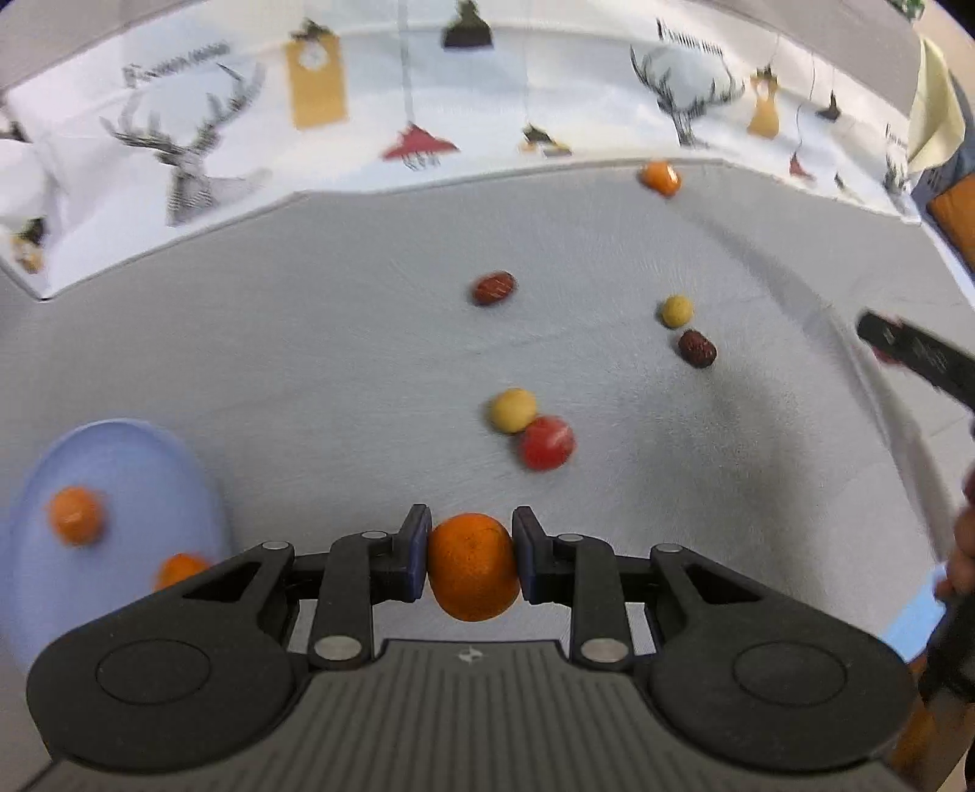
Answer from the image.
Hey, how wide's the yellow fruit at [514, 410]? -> about 2.8 cm
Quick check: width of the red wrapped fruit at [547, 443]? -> about 3.4 cm
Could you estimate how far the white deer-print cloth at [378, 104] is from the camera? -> about 40.5 cm
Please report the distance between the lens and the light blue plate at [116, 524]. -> about 21.2 cm
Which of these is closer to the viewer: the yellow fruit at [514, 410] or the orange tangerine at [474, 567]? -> the orange tangerine
